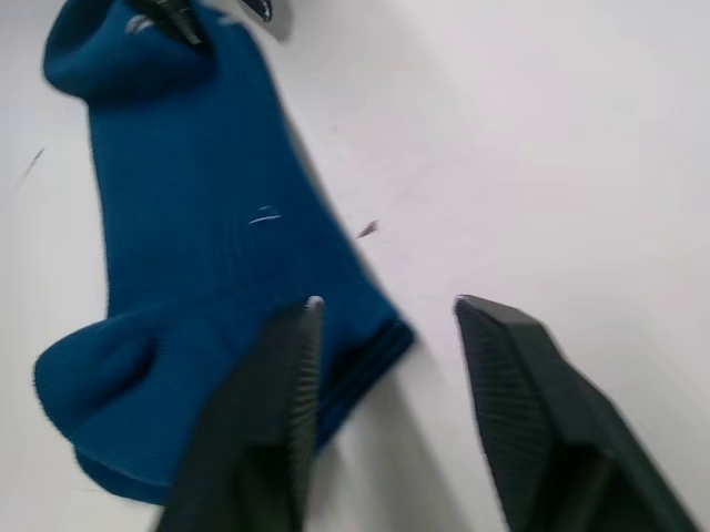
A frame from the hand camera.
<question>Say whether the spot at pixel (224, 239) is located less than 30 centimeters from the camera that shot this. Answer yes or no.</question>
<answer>Yes.</answer>
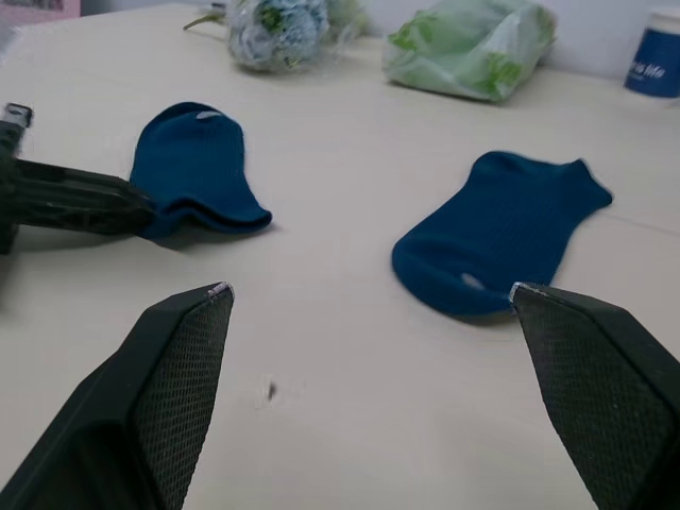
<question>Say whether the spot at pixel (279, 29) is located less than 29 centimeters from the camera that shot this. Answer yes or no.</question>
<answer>No.</answer>
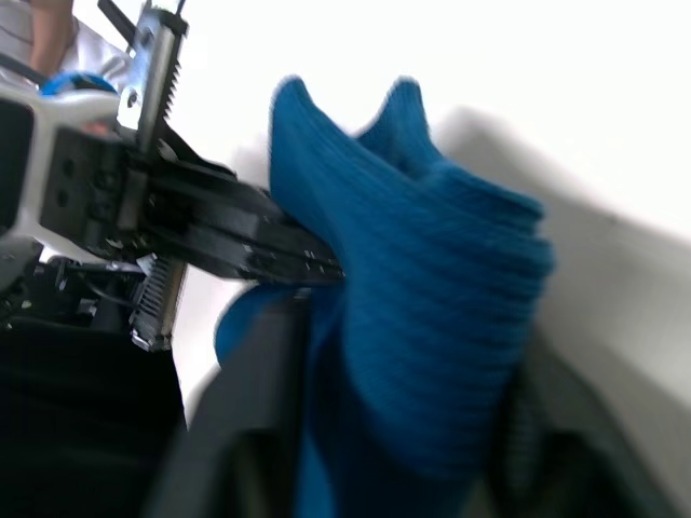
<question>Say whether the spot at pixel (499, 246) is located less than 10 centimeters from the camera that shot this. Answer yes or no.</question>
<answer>Yes.</answer>
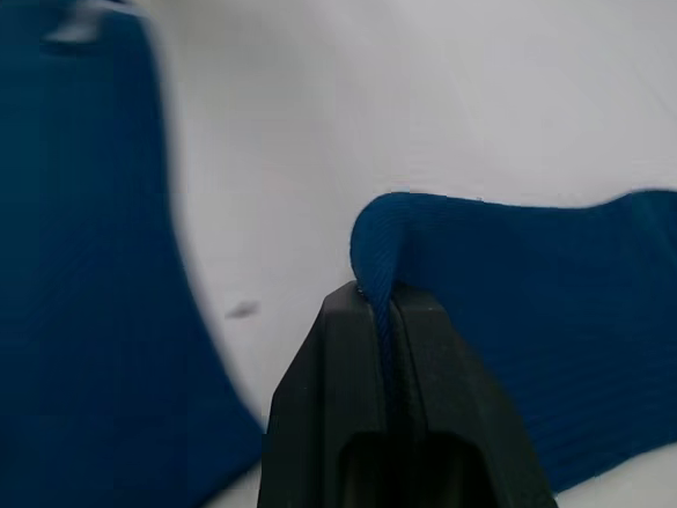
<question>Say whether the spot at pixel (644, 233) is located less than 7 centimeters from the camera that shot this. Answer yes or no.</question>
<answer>No.</answer>
